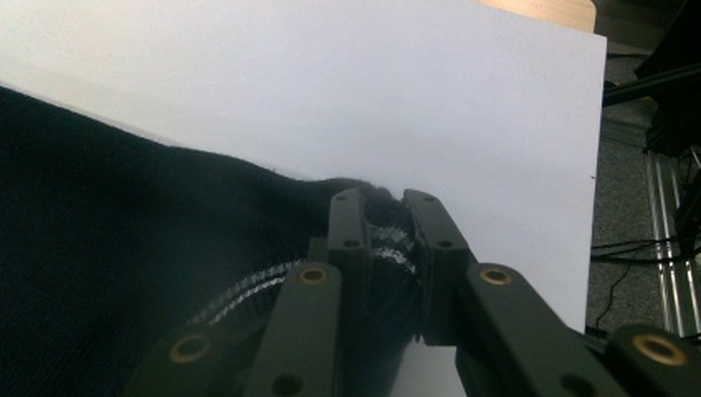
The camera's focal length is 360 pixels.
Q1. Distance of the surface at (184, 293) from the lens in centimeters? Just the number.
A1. 13.2

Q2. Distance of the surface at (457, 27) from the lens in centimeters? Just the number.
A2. 24.1

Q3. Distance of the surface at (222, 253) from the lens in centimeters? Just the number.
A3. 14.7

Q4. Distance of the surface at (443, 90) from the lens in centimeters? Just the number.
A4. 20.8

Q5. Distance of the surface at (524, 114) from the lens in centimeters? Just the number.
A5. 20.0

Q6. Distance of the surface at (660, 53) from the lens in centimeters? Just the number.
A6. 101.7

